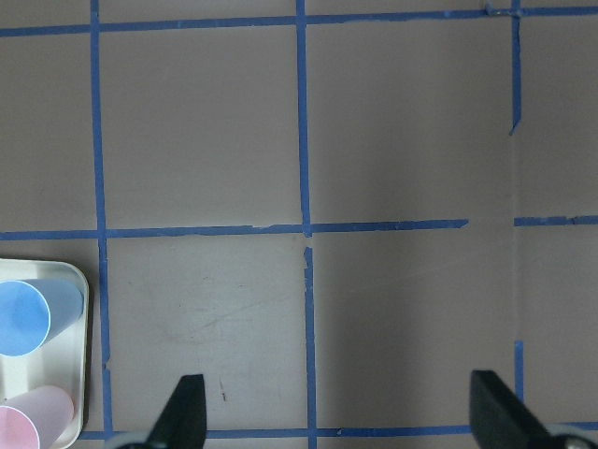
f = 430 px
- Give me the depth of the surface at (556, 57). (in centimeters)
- 49.4 centimeters.
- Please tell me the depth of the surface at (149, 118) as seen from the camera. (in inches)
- 19.9 inches.
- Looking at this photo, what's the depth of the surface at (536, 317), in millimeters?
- 501 millimeters.
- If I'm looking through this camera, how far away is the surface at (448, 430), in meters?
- 0.506 meters.
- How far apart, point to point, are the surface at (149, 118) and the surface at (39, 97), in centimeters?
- 13.3 centimeters.
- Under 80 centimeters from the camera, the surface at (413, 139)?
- Yes.
